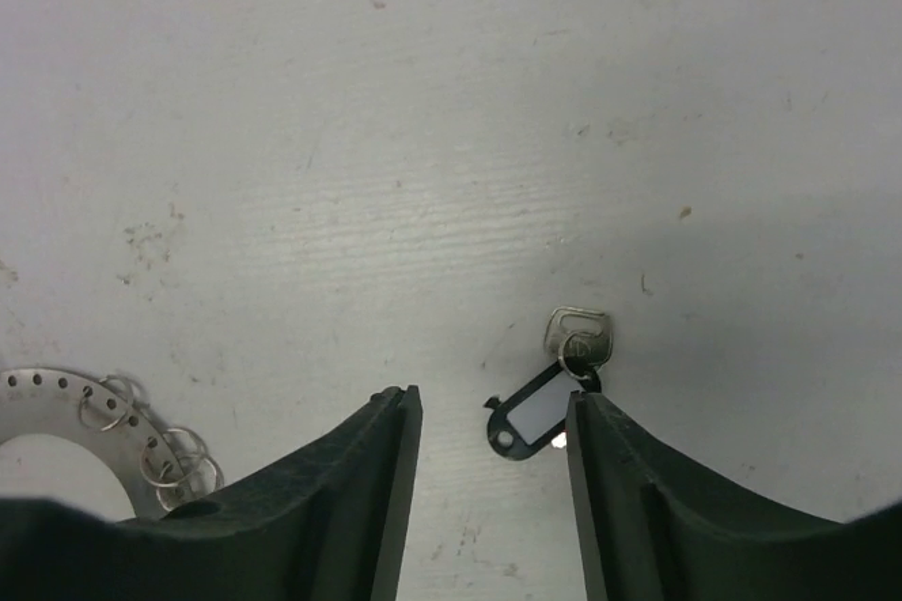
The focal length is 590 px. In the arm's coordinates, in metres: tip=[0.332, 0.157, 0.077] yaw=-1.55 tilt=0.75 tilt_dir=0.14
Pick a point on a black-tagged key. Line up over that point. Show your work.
Black-tagged key: at (529, 418)
Spot straight below the gripper: (514, 351)
Error right in the picture ≈ 0.005 m
Error up in the picture ≈ -0.025 m
Picture right, in the arm's axes = (cos(yaw), sin(yaw)) = (cos(-1.55), sin(-1.55)) = (0.021, -1.000)
Picture up, in the arm's axes = (-sin(yaw), cos(yaw)) = (1.000, 0.021)
Move = error right × picture right + error up × picture up = 0.005 × (0.021, -1.000) + (-0.025) × (1.000, 0.021) = (-0.025, -0.006) m
New position = tip + move = (0.332, 0.157) + (-0.025, -0.006) = (0.307, 0.151) m
Length of the move = √((-0.025)² + (-0.006)²) = 0.026 m
Lined up to begin with (within 0.02 m)? 0.026 ≥ 0.02, so no
